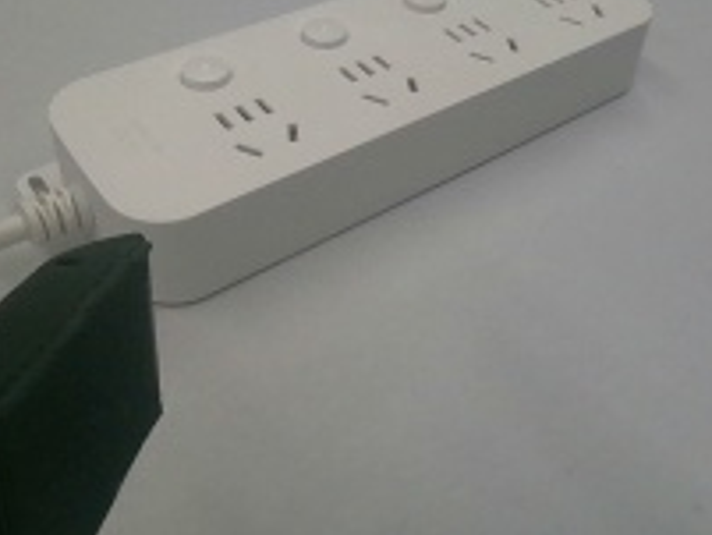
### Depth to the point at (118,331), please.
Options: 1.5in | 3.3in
3.3in

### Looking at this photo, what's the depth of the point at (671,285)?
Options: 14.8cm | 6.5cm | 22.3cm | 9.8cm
22.3cm

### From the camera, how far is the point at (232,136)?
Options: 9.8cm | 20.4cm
20.4cm

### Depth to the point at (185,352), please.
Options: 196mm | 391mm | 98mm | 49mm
196mm

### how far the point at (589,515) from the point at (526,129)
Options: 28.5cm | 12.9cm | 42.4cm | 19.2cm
12.9cm

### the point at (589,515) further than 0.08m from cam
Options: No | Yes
Yes

